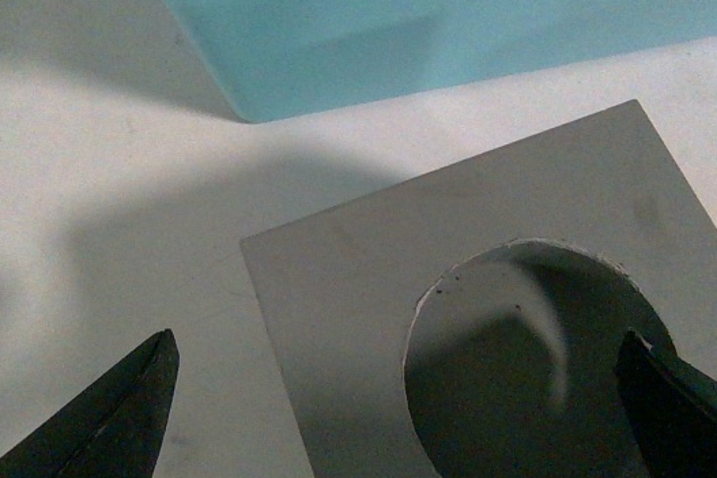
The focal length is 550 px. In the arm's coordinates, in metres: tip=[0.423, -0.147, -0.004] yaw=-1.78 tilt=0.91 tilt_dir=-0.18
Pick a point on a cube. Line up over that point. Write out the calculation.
Cube: at (338, 298)
Where the gripper would land: (384, 337)
Gap right in the picture ≈ -0.009 m
Gap up in the picture ≈ 0.006 m
Picture right, in the arm's axes = (cos(yaw), sin(yaw)) = (cos(-1.78), sin(-1.78)) = (-0.208, -0.978)
Picture up, in the arm's axes = (-sin(yaw), cos(yaw)) = (0.978, -0.208)
Move = gap right × picture right + gap up × picture up = -0.009 × (-0.208, -0.978) + 0.006 × (0.978, -0.208) = (0.008, 0.008) m
New position = tip + move = (0.423, -0.147) + (0.008, 0.008) = (0.431, -0.139) m
Length of the move = √(0.008² + 0.008²) = 0.011 m
Lined up before moving (within 0.02 m)? 0.011 < 0.02, so yes
